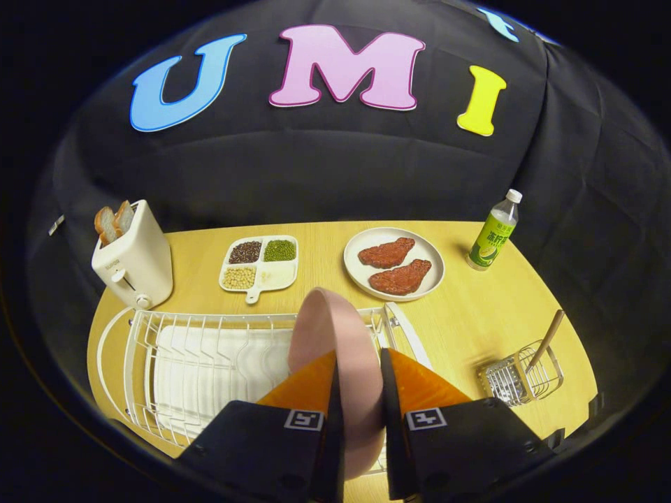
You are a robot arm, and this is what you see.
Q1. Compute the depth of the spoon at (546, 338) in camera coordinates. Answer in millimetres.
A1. 175 millimetres

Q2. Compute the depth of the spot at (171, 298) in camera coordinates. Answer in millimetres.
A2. 352 millimetres

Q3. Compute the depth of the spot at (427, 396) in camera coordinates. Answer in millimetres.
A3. 75 millimetres

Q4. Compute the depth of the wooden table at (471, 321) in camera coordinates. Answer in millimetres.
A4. 326 millimetres

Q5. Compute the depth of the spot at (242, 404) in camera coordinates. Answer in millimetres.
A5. 66 millimetres

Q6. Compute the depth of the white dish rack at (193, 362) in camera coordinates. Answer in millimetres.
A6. 259 millimetres

